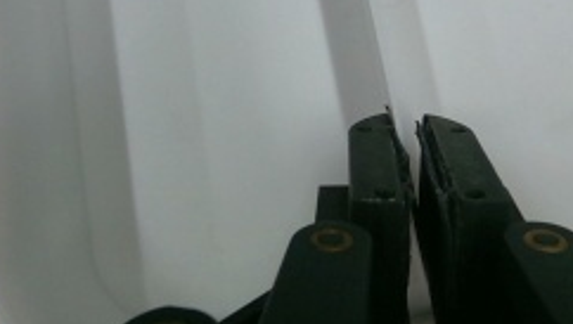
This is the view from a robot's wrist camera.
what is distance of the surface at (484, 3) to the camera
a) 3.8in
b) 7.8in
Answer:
b
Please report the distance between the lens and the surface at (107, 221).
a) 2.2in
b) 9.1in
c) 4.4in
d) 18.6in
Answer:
b
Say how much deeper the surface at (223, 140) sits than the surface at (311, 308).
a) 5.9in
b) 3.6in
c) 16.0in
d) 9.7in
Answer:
a
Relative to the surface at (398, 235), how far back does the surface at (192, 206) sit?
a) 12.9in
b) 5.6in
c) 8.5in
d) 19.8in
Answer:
b
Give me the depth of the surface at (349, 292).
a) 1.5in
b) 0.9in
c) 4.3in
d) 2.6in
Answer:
d
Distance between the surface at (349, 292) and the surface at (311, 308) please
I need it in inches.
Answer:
0.2in
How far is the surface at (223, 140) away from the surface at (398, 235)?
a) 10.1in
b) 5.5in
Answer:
b
